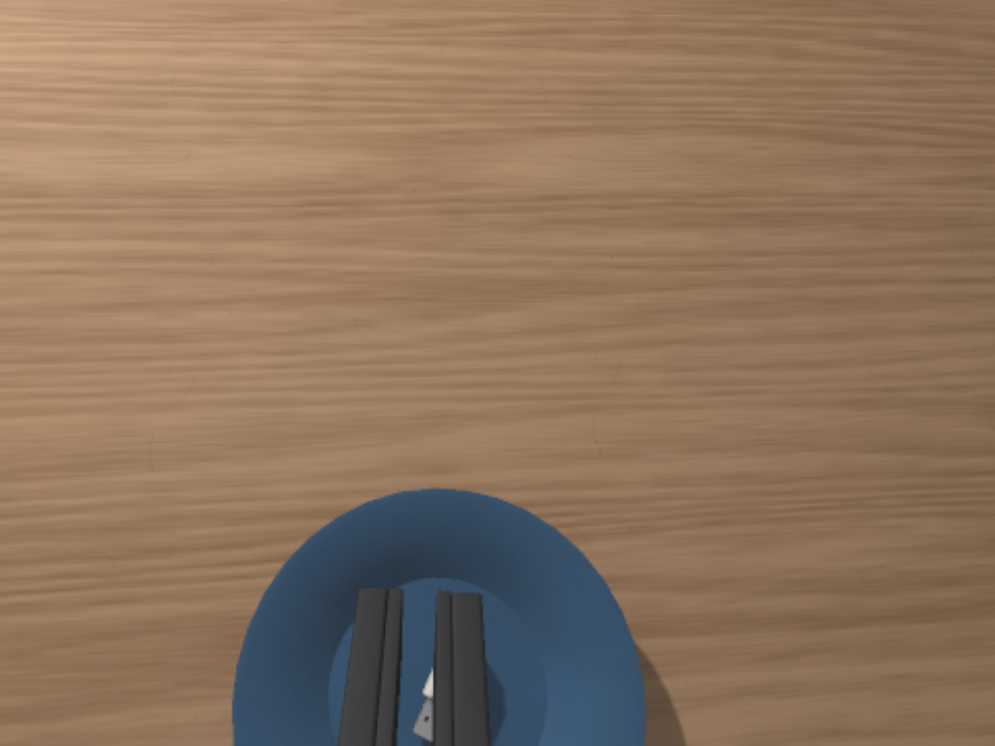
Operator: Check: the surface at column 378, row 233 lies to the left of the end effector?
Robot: yes
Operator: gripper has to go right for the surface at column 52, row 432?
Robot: no
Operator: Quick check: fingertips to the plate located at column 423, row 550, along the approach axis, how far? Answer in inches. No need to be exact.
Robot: 5 in
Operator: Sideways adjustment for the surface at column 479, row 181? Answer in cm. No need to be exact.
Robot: 2 cm to the right
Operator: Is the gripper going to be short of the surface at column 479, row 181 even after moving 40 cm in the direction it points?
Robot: no
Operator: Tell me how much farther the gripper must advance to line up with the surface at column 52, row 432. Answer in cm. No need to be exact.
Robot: 15 cm
